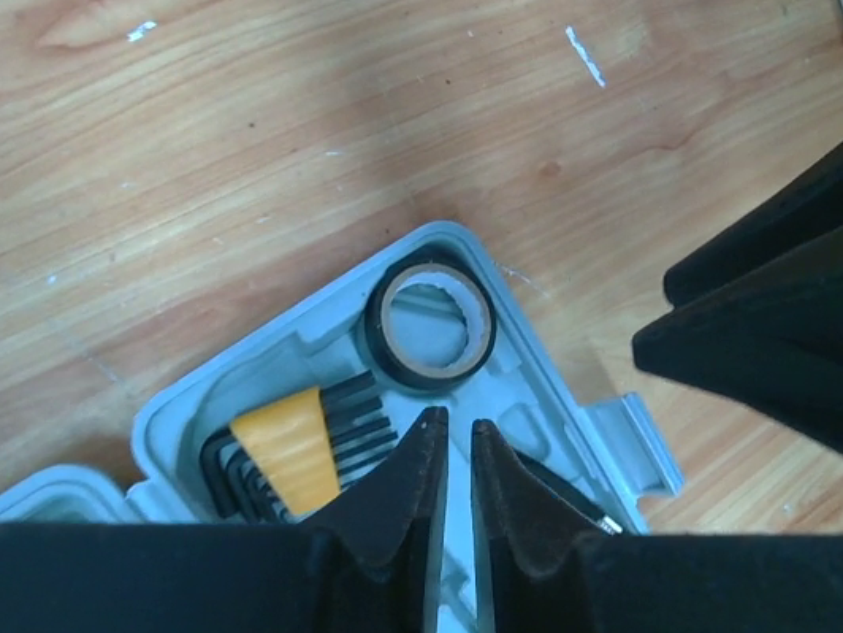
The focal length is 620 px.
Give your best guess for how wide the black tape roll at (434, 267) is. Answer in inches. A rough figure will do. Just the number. 2
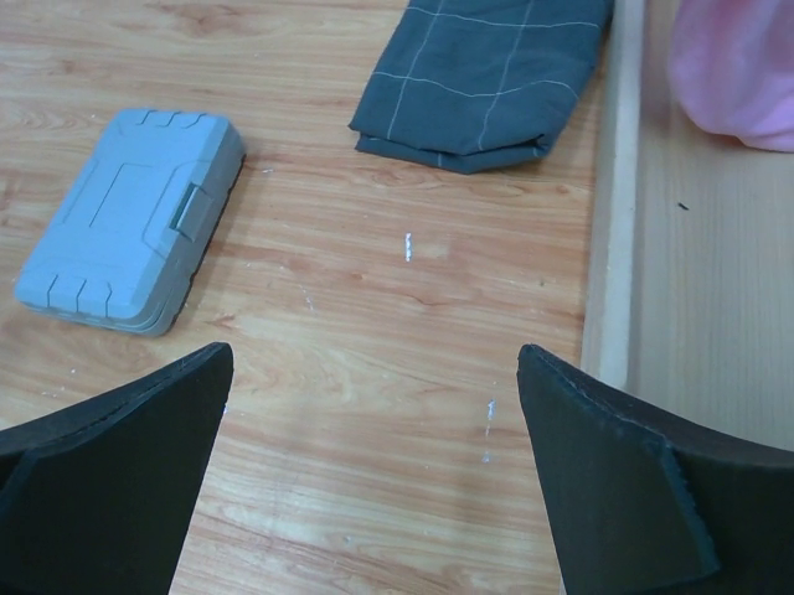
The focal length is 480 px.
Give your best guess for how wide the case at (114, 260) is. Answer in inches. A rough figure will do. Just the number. 5
